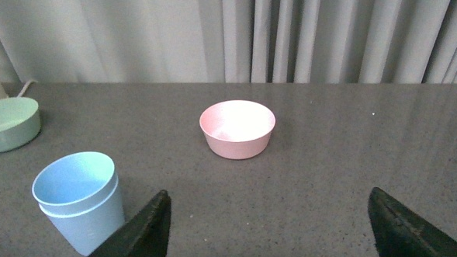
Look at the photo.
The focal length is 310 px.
Query: How far is the fingertip position from the pink bowl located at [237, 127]? In mm, please. Just the number.
Result: 447
